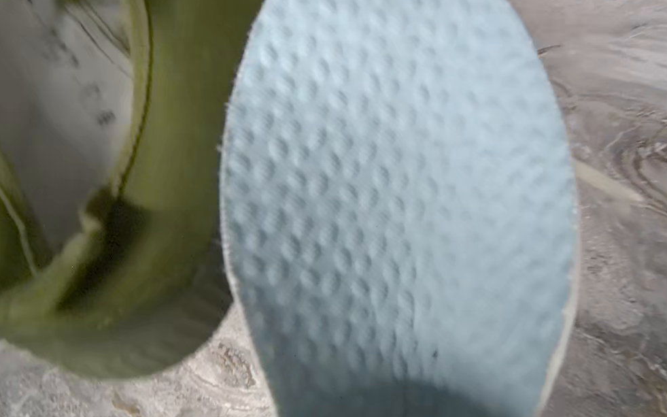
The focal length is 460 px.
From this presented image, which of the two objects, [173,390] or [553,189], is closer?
[553,189]

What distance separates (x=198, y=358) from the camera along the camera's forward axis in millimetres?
364

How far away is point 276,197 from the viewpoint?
0.245 ft

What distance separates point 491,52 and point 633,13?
1.323 ft

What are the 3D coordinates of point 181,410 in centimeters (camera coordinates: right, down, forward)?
(-10.3, 13.3, 35.2)

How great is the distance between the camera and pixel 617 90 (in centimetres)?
34.0

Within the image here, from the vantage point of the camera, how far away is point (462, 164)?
0.233 ft

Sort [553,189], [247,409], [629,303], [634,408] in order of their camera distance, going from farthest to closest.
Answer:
1. [247,409]
2. [629,303]
3. [634,408]
4. [553,189]

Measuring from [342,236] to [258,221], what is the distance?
0.013 metres

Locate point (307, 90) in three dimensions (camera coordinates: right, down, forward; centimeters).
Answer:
(-0.4, -1.7, 7.4)

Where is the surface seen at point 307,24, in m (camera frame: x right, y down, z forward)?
(-0.004, -0.027, 0.074)

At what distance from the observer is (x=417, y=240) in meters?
0.073

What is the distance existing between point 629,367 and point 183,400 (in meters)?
0.307

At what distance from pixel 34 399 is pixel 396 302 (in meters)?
0.412

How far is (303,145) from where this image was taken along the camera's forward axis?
0.074m

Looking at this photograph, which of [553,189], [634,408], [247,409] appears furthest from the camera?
[247,409]

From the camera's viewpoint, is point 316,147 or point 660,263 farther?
point 660,263

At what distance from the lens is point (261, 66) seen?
0.075 metres

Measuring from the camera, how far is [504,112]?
7.0cm

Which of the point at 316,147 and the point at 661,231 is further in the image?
the point at 661,231

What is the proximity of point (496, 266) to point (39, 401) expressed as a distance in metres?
0.421

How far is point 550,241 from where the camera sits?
0.069 metres
